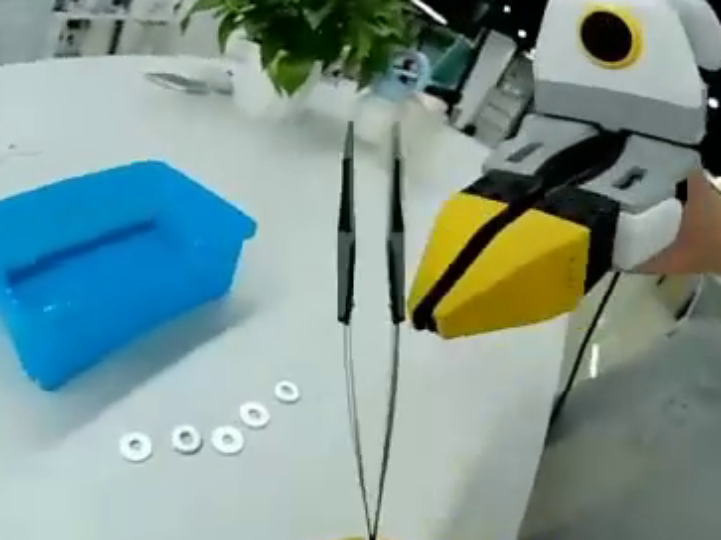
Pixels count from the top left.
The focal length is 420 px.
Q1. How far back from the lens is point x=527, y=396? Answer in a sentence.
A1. From where the picture was taken, point x=527, y=396 is about 32.3 centimetres away.

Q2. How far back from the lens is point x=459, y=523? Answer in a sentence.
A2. From where the picture was taken, point x=459, y=523 is about 19.9 centimetres away.

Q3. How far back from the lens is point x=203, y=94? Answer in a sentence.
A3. From where the picture was taken, point x=203, y=94 is about 71.1 centimetres away.

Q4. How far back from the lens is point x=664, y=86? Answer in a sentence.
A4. From where the picture was taken, point x=664, y=86 is about 12.0 centimetres away.

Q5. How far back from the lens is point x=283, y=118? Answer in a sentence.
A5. From where the picture was taken, point x=283, y=118 is about 72.9 centimetres away.

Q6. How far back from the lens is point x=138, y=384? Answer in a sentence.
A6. From where the picture was taken, point x=138, y=384 is about 20.1 centimetres away.

